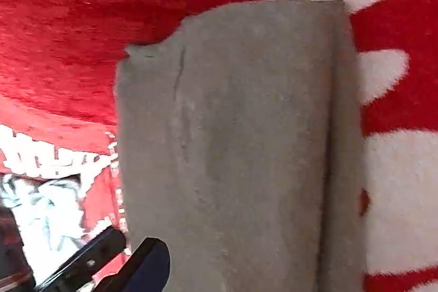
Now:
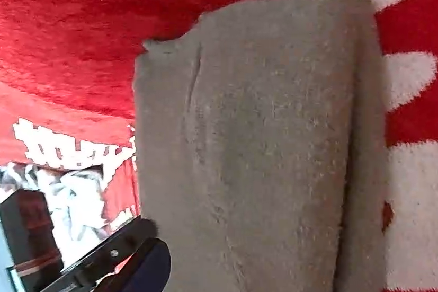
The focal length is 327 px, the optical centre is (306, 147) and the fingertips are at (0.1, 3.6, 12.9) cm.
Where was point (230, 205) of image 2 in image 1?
[217, 199]
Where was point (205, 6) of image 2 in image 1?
[188, 11]
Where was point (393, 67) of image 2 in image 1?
[367, 64]
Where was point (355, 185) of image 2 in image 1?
[334, 173]
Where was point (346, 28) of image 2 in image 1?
[324, 29]
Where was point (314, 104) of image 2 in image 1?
[296, 98]
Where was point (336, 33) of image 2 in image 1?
[314, 34]
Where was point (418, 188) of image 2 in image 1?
[393, 174]
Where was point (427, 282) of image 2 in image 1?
[406, 264]
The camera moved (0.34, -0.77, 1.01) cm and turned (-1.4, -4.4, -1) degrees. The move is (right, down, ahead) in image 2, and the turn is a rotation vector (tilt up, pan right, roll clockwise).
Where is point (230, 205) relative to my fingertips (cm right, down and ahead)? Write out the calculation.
Same point in image 1: (217, 199)
Lens distortion: too large to triangulate
Depth ≈ 15.9 cm
Right of the camera = (x - centre x) · depth / focal length = (230 - 306) · 15.9 / 327 = -3.7 cm
Down from the camera = (y - centre y) · depth / focal length = (205 - 147) · 15.9 / 327 = 2.8 cm
From the fingertips = (right, down, depth) - fingertips = (-3.7, 2.8, 15.9) - (0.1, 3.6, 12.9) = (-3.8, -0.8, 3.0) cm
Between the fingers? no
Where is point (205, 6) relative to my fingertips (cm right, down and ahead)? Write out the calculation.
Same point in image 1: (188, 11)
Lens distortion: too large to triangulate
Depth ≈ 23.9 cm
Right of the camera ≈ -8.2 cm
Down from the camera ≈ -11.4 cm
From the fingertips = (right, down, depth) - fingertips = (-8.2, -11.4, 23.9) - (0.1, 3.6, 12.9) = (-8.3, -15.0, 11.0) cm
Between the fingers? no
